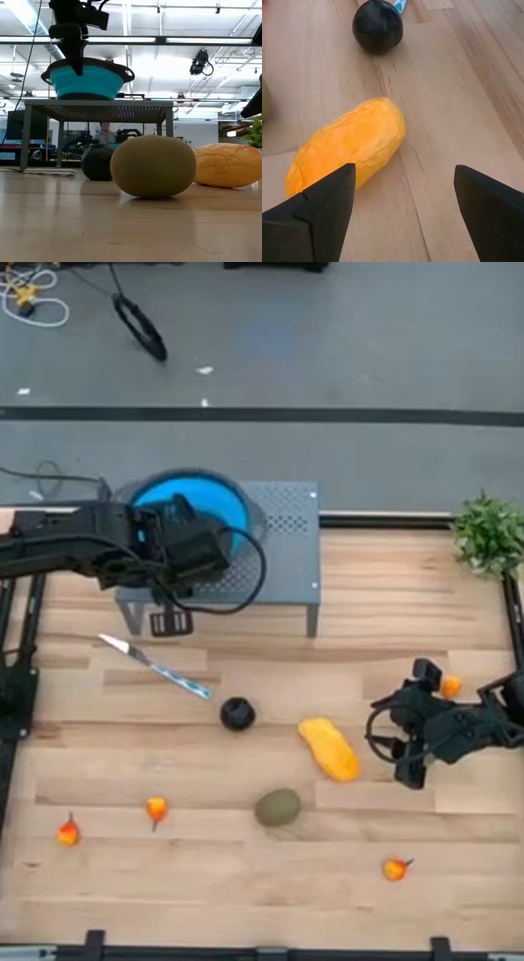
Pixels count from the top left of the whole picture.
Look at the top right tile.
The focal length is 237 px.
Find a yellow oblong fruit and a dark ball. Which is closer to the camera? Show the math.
Yellow oblong fruit: at (349, 142), depth ≈ 17.1 cm
Dark ball: at (376, 26), depth ≈ 25.0 cm
Compare the depths: 17.1 < 25.0
Closer: yellow oblong fruit
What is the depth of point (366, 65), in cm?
27.5
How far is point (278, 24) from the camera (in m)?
0.307
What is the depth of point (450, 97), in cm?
25.5
